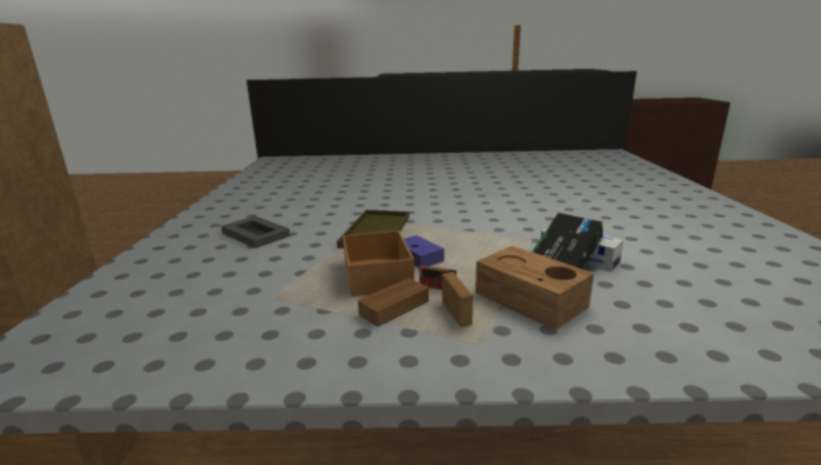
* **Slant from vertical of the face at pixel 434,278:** 0°
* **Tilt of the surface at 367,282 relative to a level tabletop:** 90°
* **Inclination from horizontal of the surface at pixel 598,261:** 90°
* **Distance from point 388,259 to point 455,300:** 20.1 centimeters
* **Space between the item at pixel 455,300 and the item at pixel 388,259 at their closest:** 5.0 centimeters
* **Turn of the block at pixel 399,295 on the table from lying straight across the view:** 42°
